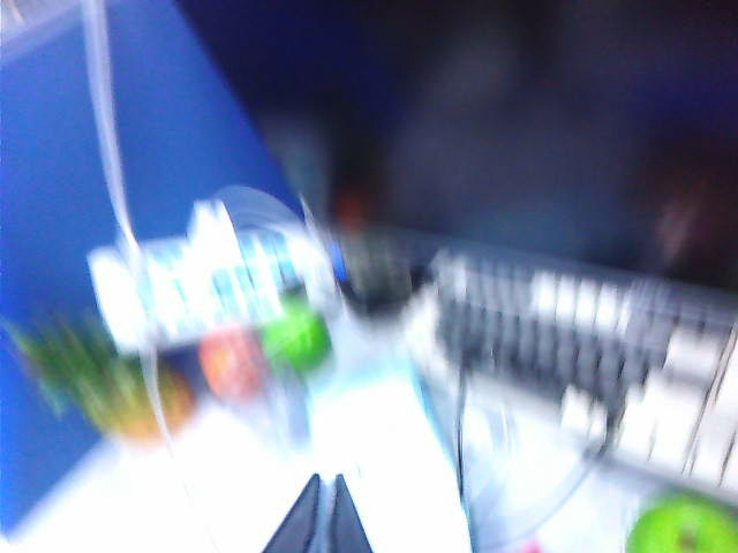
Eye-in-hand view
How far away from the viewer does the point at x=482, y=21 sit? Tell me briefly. The camera depth at the point at x=482, y=21 is 25.1 centimeters.
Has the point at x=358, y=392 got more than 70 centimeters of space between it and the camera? No
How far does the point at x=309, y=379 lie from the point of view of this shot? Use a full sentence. Seen from the camera, the point at x=309, y=379 lies at a depth of 62.5 centimeters.
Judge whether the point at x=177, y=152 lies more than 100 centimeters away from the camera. No
